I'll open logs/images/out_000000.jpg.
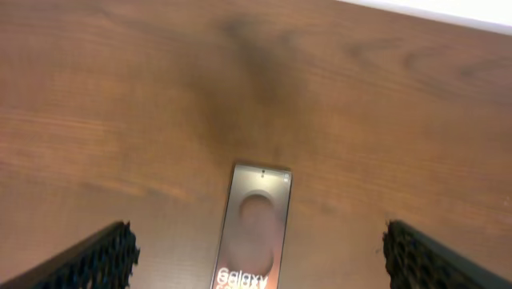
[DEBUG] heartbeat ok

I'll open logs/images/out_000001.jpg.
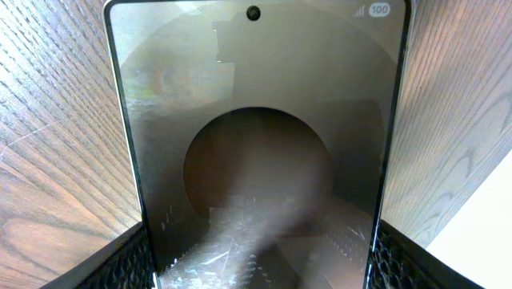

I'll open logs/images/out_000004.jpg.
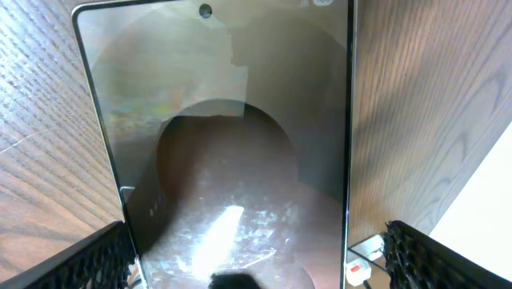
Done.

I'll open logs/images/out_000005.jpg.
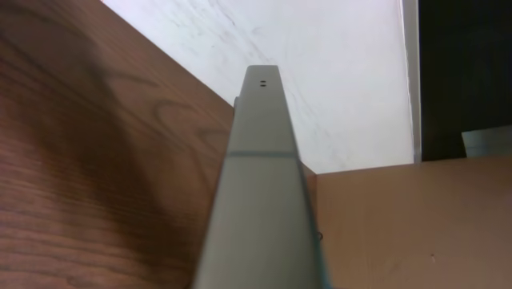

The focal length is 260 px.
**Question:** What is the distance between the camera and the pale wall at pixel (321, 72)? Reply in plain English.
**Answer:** Looking through the camera, the pale wall at pixel (321, 72) is about 19.0 inches away.

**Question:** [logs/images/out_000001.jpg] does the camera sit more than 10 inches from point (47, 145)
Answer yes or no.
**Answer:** no

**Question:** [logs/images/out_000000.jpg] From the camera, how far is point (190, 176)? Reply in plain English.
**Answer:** The distance from the camera to point (190, 176) is 12.9 inches.

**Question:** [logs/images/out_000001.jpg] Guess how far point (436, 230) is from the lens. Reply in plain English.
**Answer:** The estimated depth of point (436, 230) from the camera is 26.1 inches.

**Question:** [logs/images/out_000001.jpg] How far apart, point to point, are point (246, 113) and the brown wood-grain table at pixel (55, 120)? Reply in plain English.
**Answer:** The real-world distance between point (246, 113) and the brown wood-grain table at pixel (55, 120) is approximately 5.1 inches.

